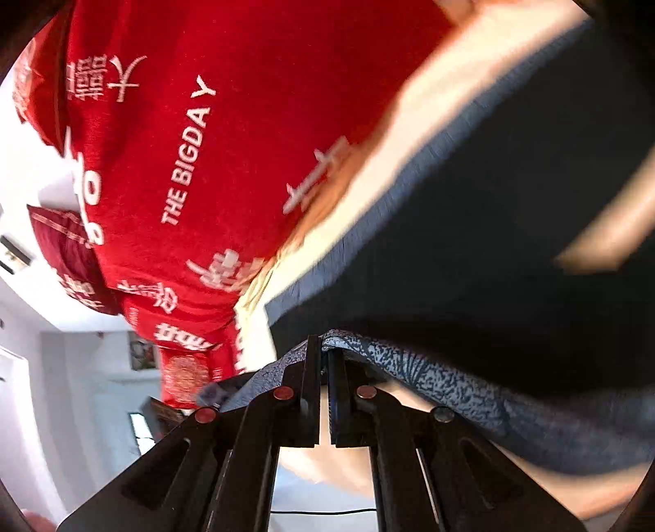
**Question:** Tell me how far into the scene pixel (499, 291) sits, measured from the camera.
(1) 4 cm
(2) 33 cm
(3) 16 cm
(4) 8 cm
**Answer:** 3

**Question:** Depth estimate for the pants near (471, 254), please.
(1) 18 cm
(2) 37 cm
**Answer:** 1

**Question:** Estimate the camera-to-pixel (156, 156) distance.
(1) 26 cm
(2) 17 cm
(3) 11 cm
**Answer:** 1

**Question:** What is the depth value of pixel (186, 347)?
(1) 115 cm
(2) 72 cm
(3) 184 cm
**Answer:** 1

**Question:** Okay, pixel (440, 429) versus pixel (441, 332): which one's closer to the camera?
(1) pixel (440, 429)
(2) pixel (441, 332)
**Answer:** 1

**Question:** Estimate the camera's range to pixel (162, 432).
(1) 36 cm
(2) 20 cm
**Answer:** 2

